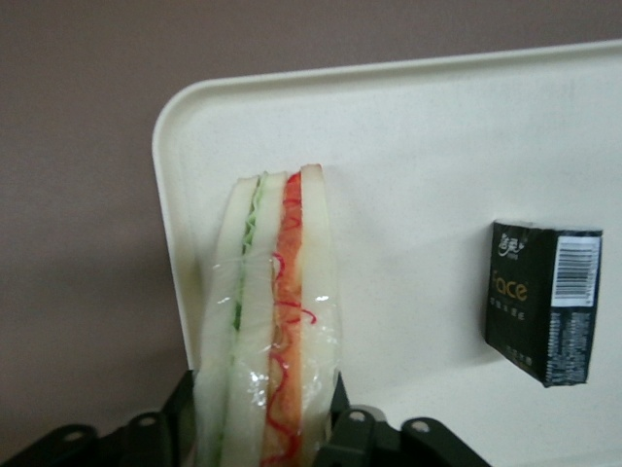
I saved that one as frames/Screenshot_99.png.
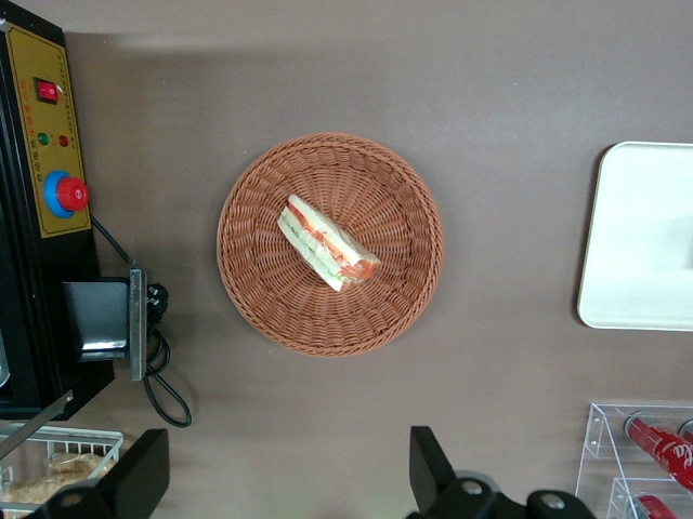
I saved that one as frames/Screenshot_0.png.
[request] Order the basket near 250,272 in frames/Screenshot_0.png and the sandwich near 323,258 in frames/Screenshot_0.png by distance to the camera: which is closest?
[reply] sandwich
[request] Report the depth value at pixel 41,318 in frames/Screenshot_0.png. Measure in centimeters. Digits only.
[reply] 48.9
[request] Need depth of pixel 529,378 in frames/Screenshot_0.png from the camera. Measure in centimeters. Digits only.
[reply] 64.3
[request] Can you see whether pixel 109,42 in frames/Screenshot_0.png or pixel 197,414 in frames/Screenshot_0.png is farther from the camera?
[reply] pixel 197,414 in frames/Screenshot_0.png
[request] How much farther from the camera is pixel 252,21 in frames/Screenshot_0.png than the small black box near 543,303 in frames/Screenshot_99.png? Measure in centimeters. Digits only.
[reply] 36.3
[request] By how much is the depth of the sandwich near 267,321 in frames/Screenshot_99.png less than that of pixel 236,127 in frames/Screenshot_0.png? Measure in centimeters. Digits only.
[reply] 43.6
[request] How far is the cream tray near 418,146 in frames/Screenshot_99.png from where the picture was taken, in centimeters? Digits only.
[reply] 21.4
